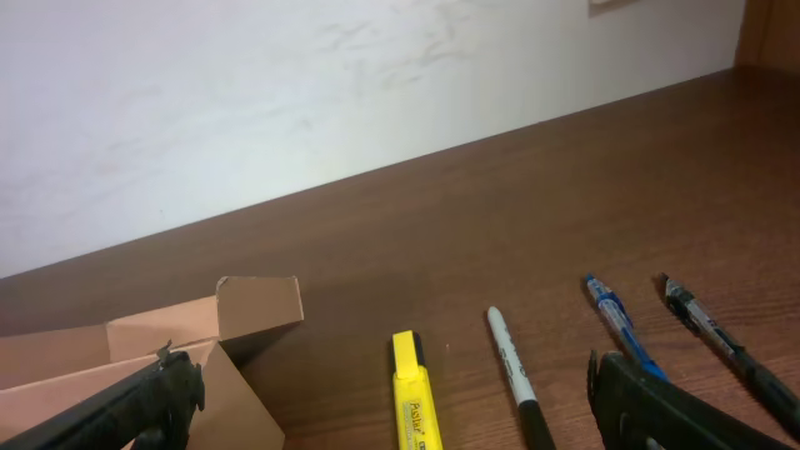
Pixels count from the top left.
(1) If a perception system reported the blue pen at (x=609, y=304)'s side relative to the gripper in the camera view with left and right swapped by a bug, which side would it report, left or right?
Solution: left
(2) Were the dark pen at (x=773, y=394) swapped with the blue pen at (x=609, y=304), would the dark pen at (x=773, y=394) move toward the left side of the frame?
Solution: yes
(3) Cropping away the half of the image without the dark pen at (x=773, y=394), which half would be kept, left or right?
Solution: right
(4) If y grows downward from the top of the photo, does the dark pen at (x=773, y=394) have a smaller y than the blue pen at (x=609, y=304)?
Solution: no
